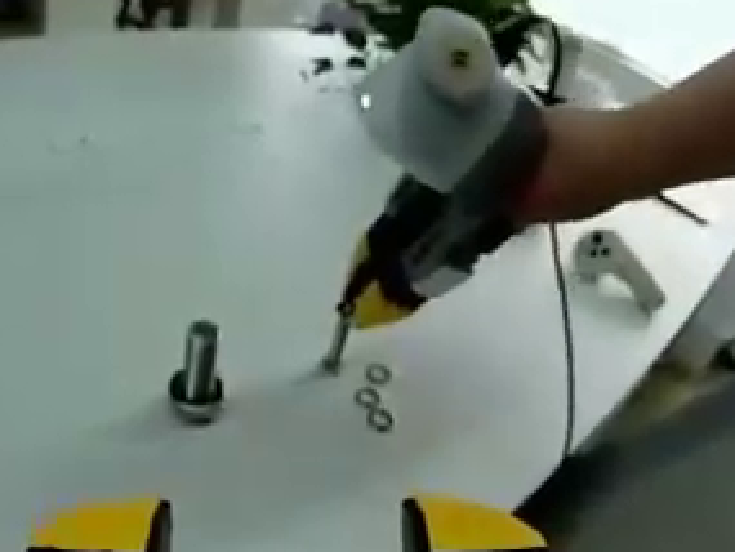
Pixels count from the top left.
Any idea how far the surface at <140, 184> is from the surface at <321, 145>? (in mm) About 282 mm
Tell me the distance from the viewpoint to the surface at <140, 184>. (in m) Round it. About 0.54 m
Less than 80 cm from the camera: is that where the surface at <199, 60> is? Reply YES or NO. NO
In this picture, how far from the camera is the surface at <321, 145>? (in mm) About 743 mm
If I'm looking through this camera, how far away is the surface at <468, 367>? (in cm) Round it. About 44 cm
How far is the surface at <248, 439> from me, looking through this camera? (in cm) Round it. About 33 cm
